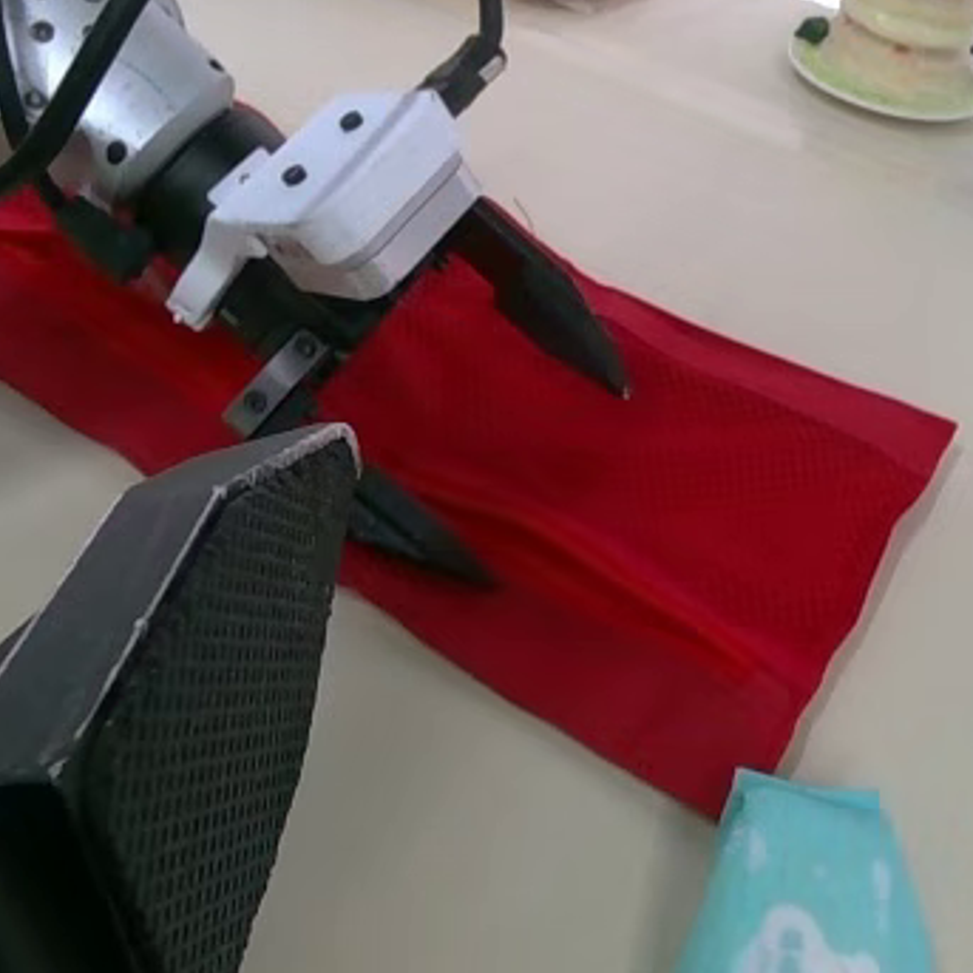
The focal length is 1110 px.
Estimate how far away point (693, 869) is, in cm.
25.1
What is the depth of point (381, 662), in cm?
28.1
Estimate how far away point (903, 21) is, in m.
0.561
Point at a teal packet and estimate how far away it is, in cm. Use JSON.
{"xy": [790, 968], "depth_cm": 21.7}
